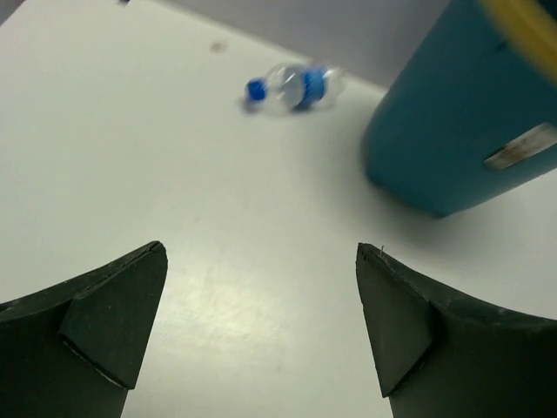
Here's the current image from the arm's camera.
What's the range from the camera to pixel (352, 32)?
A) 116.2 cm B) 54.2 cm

B

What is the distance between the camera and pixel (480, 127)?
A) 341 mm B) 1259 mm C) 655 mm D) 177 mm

A

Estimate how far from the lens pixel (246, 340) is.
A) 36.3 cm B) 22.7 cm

A

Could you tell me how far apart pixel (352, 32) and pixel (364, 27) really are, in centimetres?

1.9 cm

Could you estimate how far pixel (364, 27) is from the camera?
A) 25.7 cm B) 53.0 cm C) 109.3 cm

B

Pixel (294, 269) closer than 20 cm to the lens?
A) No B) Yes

A

